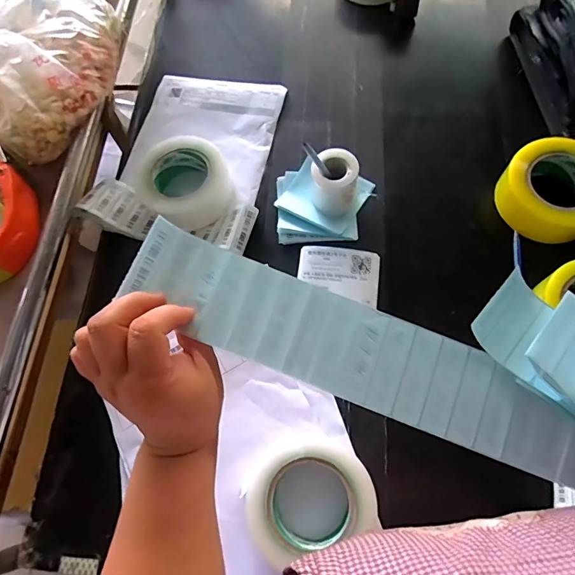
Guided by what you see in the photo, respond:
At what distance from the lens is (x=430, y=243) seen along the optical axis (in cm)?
52.6

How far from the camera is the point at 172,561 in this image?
0.900ft

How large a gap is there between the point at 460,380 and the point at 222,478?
0.286m

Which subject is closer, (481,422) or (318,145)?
(481,422)

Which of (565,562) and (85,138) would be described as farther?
(85,138)

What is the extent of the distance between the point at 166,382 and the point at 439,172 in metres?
0.486

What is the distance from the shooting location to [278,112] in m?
0.631

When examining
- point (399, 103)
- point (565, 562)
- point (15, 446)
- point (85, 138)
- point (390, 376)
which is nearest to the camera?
point (565, 562)

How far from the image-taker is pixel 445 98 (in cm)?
62.8

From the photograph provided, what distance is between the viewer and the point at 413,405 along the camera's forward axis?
0.305 metres

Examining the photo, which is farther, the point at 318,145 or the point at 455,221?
the point at 318,145

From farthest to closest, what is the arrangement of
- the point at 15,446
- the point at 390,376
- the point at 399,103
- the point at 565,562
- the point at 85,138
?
the point at 399,103 > the point at 85,138 > the point at 15,446 > the point at 390,376 > the point at 565,562

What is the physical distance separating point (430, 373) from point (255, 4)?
2.432 feet

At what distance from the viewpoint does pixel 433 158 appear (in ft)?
1.928

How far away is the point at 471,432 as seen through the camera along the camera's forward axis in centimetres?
30.6

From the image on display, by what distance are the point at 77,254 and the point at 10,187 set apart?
0.319 meters

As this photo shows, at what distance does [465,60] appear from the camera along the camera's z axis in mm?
670

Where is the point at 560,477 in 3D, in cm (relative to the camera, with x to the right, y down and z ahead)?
(20.1, 14.0, 30.2)

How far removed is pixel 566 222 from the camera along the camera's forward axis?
18.87 inches

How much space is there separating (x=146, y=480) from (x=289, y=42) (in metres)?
0.698

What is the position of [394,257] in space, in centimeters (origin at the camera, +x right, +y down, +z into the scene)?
(13.7, -3.9, 52.4)

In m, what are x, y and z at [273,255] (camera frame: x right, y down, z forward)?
(-0.019, -0.044, 0.555)

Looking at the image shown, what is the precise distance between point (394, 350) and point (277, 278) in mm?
104
